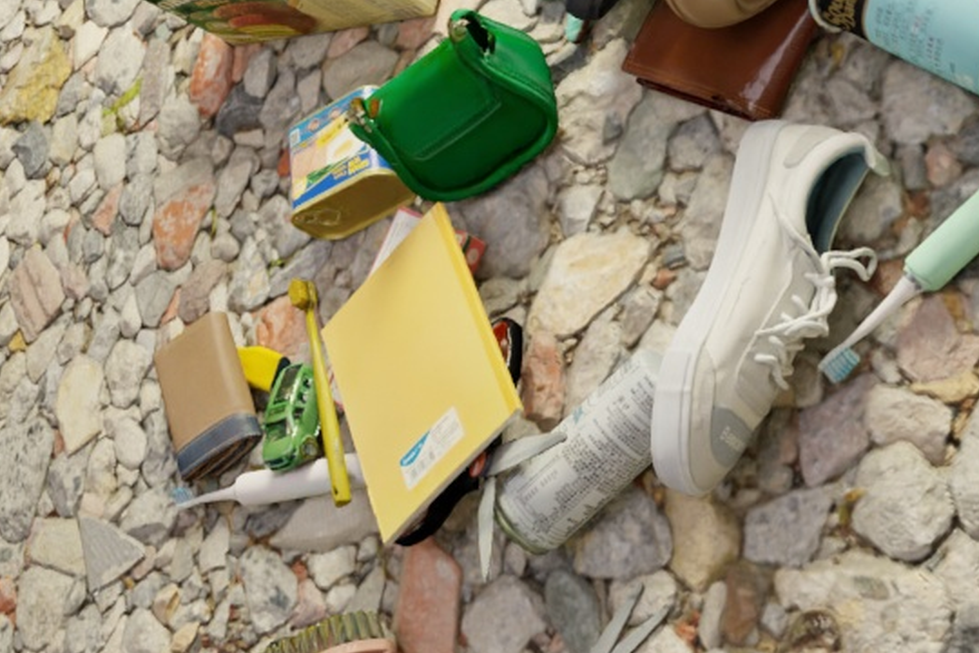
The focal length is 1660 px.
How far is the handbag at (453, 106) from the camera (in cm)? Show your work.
Edges: (395, 173), (541, 47)
Real size parallel to the image plane ≈ 13.7 cm
Apparent size = √((541 - 395)² + (173 - 47)²) = 193 px
Depth = focal length · real size / apparent size = 1660 · 13.7 / 193 = 117.8 cm
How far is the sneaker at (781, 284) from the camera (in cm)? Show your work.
Edges: (831, 126), (696, 496)
Real size parallel to the image plane ≈ 23.5 cm
Apparent size = √((831 - 696)² + (496 - 126)²) = 394 px
Depth = focal length · real size / apparent size = 1660 · 23.5 / 394 = 99.0 cm
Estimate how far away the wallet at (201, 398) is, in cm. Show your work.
Edges: (188, 325), (223, 473)
Real size parallel to the image plane ≈ 12.2 cm
Apparent size = √((223 - 188)² + (473 - 325)²) = 152 px
Depth = focal length · real size / apparent size = 1660 · 12.2 / 152 = 133.2 cm
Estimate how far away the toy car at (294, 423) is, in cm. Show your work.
Edges: (289, 361), (289, 470)
Real size parallel to the image plane ≈ 8.2 cm
Apparent size = 470 - 361 = 109 px
Depth = focal length · real size / apparent size = 1660 · 8.2 / 109 = 124.9 cm
